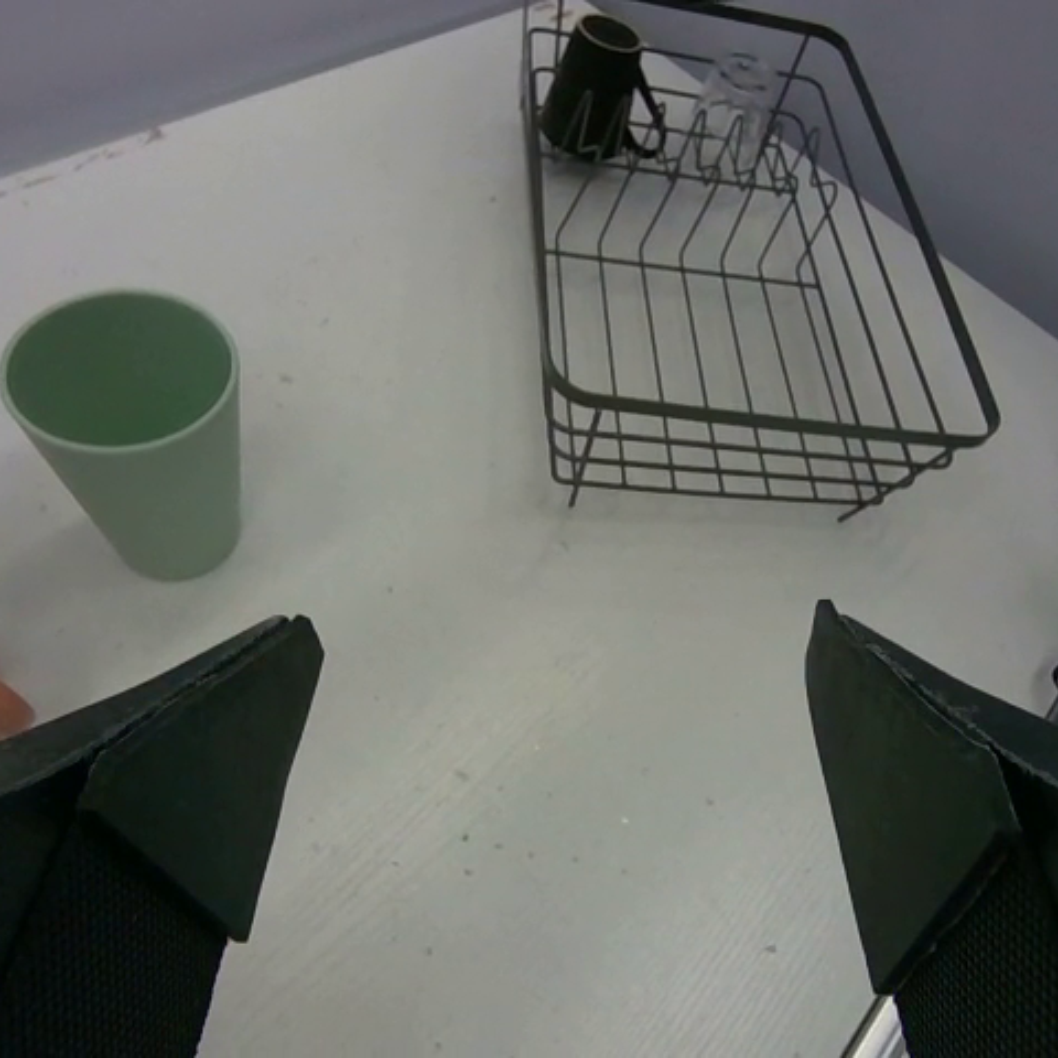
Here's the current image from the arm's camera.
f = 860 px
<question>What would you say the width of the mint green tumbler @ (122, 380) is, in cm? Digits only.</question>
<answer>8.5</answer>
<question>From the camera, how far is the dish rack @ (752, 340), in cm? Digits only.</question>
<answer>61.5</answer>
<question>Check the length of the mint green tumbler @ (122, 380). (Unit: cm) Digits only.</question>
<answer>12.9</answer>
